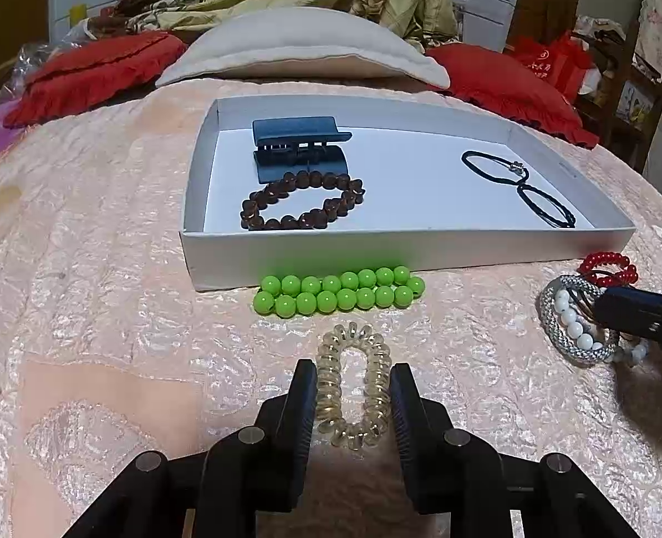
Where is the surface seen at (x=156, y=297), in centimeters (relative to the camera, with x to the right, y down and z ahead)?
(-8.3, 1.2, 14.6)

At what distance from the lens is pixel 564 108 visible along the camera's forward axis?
1.561 feet

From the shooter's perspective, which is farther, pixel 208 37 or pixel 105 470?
pixel 208 37

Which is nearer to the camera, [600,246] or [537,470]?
[537,470]

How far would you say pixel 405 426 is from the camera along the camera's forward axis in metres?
0.088

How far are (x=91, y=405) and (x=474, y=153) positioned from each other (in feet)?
1.172

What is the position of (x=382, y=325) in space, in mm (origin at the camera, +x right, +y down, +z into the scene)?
(23, 25, 148)

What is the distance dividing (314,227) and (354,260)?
0.044 meters

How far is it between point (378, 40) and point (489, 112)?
0.217m

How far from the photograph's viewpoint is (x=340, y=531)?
84mm

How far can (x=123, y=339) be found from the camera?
0.415ft

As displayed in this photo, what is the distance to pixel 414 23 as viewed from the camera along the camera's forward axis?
89.4 centimetres

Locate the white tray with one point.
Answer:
(412,255)

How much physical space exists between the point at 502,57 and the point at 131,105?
67.8 centimetres

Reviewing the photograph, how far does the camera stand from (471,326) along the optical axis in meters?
0.151

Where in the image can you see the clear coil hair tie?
(354, 385)

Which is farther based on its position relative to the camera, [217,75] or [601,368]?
[217,75]

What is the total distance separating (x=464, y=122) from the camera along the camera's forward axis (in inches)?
13.34

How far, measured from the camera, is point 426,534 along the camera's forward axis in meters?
0.084
